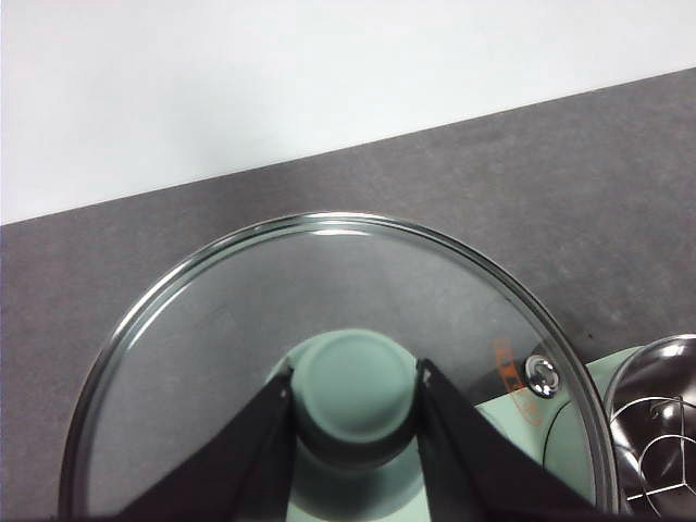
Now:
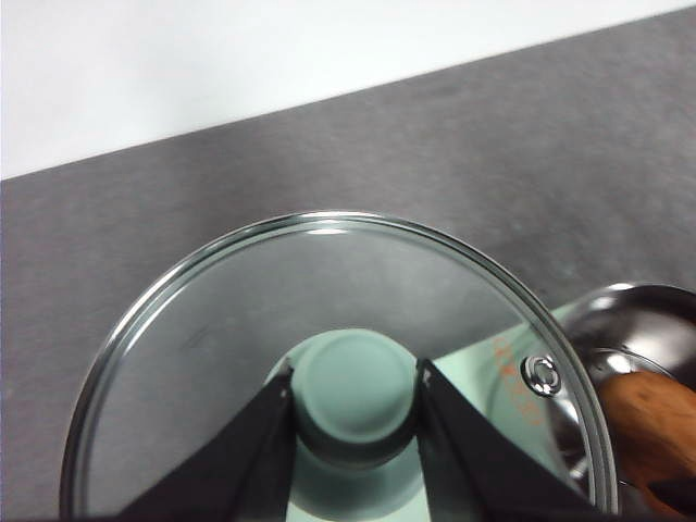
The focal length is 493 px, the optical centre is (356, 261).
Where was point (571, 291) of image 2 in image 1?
[618, 338]
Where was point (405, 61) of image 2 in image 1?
[454, 107]
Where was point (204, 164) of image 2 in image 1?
[263, 199]
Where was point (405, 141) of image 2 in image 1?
[453, 183]
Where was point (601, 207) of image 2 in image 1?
[646, 254]
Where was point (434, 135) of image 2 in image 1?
[481, 178]
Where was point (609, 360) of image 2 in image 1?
[666, 409]
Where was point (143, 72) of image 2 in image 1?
[216, 113]
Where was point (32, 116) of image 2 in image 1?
[111, 151]
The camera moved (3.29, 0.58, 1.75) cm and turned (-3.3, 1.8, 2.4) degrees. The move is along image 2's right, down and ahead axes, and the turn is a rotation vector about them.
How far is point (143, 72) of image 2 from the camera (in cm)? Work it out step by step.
Same point in image 1: (216, 113)
Lens distortion: small
Corrected for the turn = (216, 113) rotated by (3.3, -1.8, -2.4) degrees = (189, 86)
Disparity in x = 189 - 143 = 46 px
Pixels from centre = 189 - 356 = -167 px
Depth = (focal length * move right - pixels from centre * move ahead) / disparity = (493 * 3.29 - (-167) * 1.75) / 46 = (1621.97 - (-292.25)) / 46 = 1914.22 / 46 = 41.6 cm
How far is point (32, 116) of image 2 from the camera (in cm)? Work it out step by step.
Same point in image 1: (111, 151)
Lens distortion: small
Corrected for the turn = (111, 151) rotated by (3.3, -1.8, -2.4) degrees = (83, 130)
Disparity in x = 83 - 32 = 51 px
Pixels from centre = 83 - 356 = -273 px
Depth = (focal length * move right - pixels from centre * move ahead) / disparity = (493 * 3.29 - (-273) * 1.75) / 51 = (1621.97 - (-477.75)) / 51 = 2099.72 / 51 = 41.2 cm
